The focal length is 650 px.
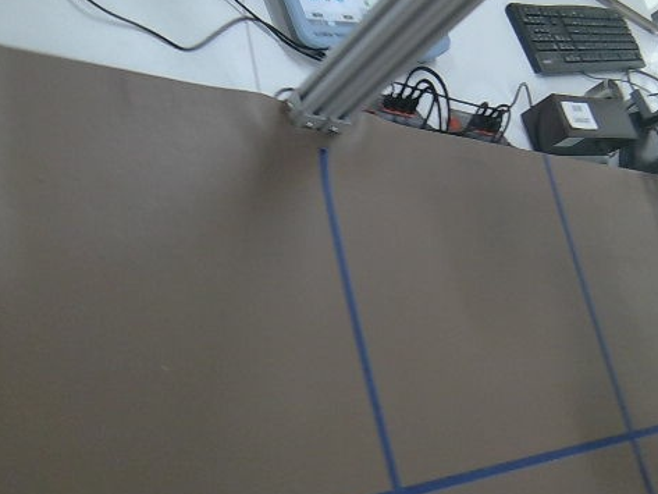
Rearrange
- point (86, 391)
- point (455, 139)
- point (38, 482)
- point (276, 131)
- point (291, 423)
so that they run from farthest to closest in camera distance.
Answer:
point (455, 139) > point (276, 131) > point (291, 423) > point (86, 391) > point (38, 482)

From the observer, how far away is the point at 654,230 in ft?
3.384

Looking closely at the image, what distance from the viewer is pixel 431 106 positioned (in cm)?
91.9

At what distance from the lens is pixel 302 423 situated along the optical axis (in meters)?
0.556

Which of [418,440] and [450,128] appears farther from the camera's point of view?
[450,128]

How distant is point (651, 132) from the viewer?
4.254 ft

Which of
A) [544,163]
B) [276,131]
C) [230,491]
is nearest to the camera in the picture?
[230,491]

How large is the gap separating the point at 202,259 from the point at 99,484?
20.1cm

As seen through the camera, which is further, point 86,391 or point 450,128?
point 450,128

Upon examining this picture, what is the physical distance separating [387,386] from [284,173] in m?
0.233

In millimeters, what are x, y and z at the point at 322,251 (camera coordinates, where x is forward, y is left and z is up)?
(639, 7, -4)

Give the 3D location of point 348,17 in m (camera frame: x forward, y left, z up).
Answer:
(0.913, -0.027, 0.317)

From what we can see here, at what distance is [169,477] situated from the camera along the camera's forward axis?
0.478 m

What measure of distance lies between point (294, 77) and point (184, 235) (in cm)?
37.2

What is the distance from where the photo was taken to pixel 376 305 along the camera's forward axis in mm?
653

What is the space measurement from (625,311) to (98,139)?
0.728 metres

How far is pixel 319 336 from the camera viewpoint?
60.0cm

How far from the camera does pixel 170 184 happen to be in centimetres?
57.0

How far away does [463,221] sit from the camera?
776 mm

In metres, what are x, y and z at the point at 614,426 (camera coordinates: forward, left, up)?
(0.796, -0.357, -0.224)

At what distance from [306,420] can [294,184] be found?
0.233 meters

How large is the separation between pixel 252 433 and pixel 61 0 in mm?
503
